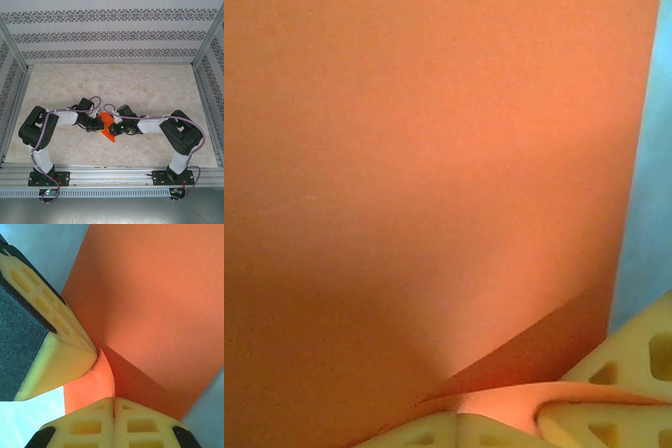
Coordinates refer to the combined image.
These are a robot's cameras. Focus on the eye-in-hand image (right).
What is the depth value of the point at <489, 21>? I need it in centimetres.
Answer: 7.2
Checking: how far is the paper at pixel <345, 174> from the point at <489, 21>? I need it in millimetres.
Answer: 30
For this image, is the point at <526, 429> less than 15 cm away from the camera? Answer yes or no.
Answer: Yes
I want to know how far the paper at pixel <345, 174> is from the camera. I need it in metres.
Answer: 0.063
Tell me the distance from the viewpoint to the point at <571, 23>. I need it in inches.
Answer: 3.3
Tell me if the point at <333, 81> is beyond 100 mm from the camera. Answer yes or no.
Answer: No
